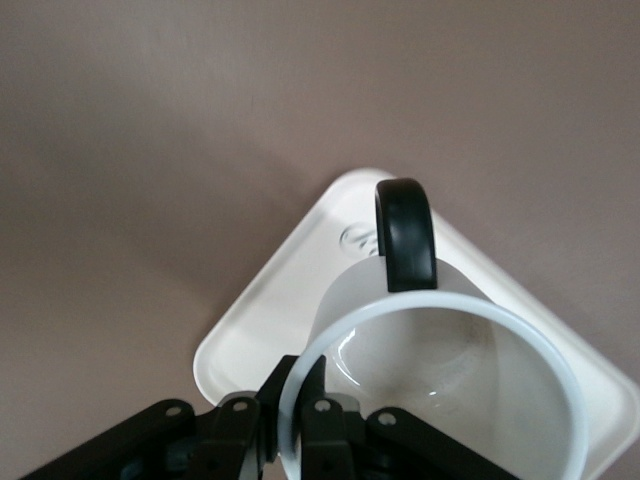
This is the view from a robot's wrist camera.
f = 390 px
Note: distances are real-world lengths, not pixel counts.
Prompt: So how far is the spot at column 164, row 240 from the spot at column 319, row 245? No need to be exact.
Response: ~121mm

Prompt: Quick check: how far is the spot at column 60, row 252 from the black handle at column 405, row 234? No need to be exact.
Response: ~292mm

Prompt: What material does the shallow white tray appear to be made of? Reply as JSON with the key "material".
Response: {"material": "foam or plastic"}

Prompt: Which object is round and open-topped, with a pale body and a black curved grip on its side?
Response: A mug

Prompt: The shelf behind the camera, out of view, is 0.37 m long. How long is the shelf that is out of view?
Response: The shelf is 0.37 m long.

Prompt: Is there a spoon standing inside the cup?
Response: No, there is no spoon in the cup.

